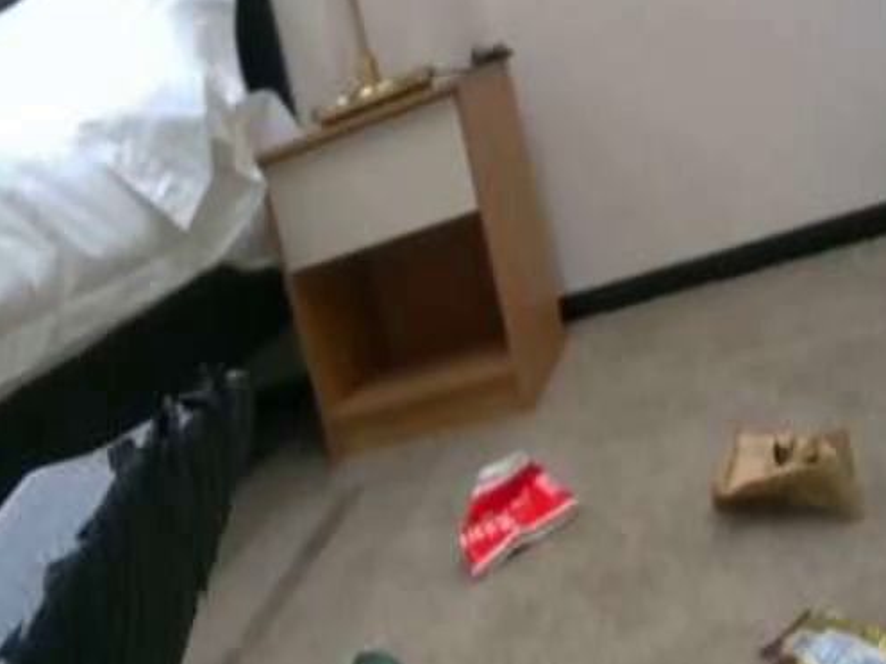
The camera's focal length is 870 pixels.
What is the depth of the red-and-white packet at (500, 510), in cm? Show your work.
Real size ≈ 14.3 cm
Edge pixels: (459, 537), (552, 478)
Size in the image = √((552 - 459)² + (537 - 478)²) = 110 px
Distance from the camera = focal length × real size / size in the image = 870 × 14.3 / 110 = 113.1 cm
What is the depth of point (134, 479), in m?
0.09
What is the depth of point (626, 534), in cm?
107.3
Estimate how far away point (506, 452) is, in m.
1.40
